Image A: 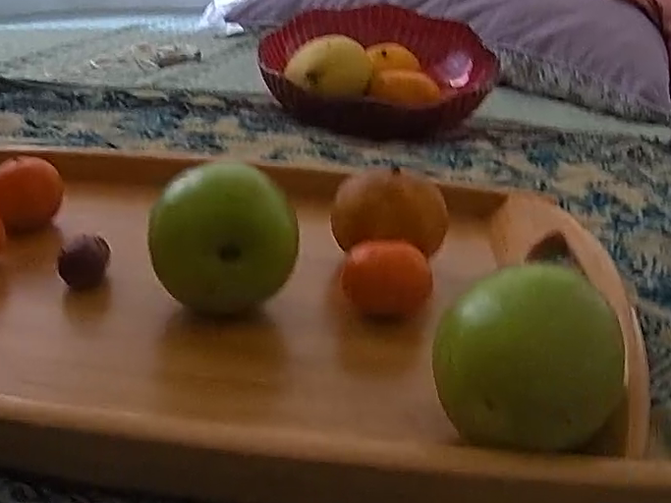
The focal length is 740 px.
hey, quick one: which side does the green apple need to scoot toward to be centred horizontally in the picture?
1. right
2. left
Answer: 1.
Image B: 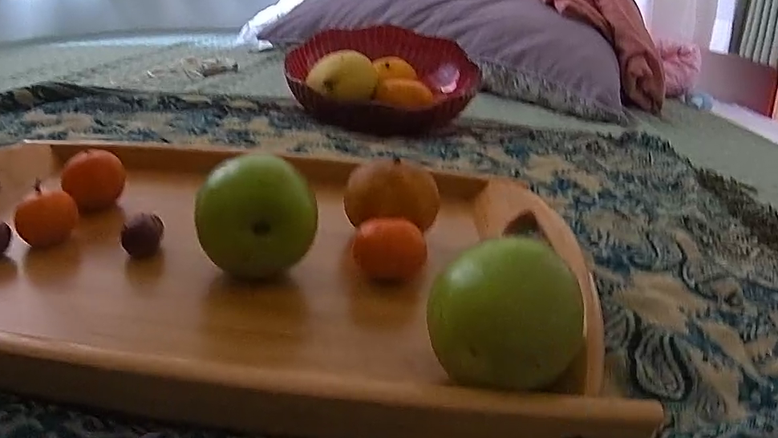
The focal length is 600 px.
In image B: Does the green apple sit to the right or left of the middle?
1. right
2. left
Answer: 2.
